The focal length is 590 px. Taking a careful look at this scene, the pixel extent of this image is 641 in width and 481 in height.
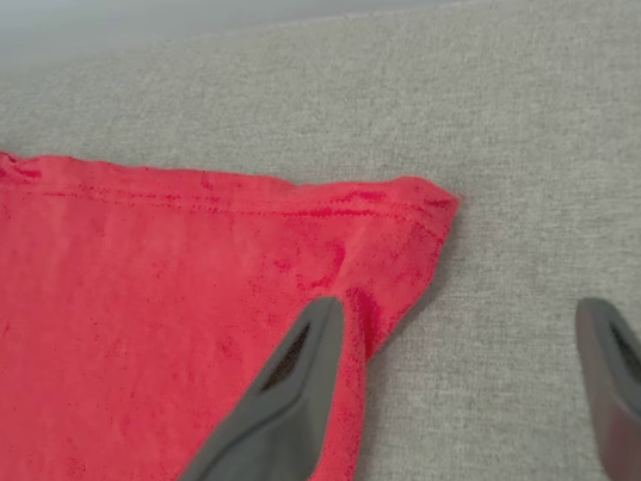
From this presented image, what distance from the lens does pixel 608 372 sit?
0.08m

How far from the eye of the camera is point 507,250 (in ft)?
0.59

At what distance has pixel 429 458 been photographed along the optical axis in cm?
16.4

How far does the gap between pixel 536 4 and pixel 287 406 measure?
8.08 inches

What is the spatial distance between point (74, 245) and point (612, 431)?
237mm

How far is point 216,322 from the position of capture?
0.22 metres

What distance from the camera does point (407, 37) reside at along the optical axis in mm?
244

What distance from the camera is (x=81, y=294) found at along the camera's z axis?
25.1 centimetres

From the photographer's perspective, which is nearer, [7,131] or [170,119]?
[170,119]

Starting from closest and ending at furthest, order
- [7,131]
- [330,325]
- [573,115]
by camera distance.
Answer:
1. [330,325]
2. [573,115]
3. [7,131]

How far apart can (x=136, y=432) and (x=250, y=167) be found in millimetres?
106

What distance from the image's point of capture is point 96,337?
23.9cm

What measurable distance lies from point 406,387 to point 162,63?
20.7cm

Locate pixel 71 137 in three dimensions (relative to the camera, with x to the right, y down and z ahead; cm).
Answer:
(-11.4, -4.7, 30.3)

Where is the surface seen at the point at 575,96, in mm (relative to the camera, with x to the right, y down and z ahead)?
(89, -52, 195)

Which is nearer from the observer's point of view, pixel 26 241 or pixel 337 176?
pixel 337 176

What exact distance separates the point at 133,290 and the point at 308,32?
0.13m

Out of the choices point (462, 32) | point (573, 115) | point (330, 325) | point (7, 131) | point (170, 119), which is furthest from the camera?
point (7, 131)

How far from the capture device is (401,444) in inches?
6.66

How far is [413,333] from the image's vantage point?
182 millimetres

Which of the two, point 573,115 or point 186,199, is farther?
point 186,199

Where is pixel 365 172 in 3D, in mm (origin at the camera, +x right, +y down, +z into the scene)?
(17, -25, 216)

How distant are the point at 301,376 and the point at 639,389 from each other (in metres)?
0.05
